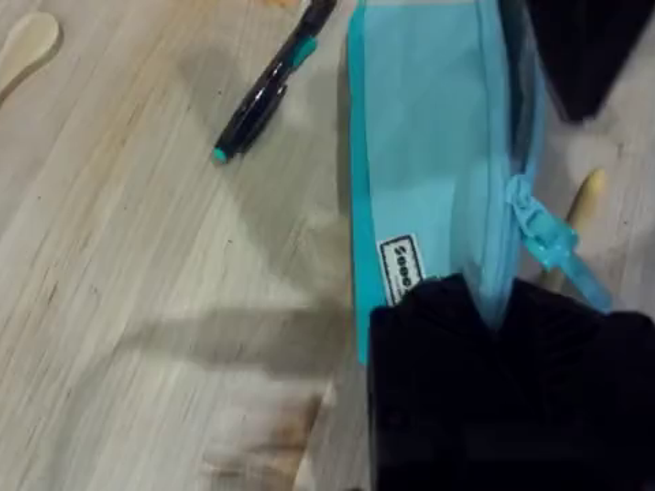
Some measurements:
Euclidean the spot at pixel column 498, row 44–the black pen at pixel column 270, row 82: 14 cm
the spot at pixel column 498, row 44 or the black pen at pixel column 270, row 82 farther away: The black pen at pixel column 270, row 82
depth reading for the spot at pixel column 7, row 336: 25 cm
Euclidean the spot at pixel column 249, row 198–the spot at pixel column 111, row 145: 8 cm
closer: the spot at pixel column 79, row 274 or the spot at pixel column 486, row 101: The spot at pixel column 486, row 101
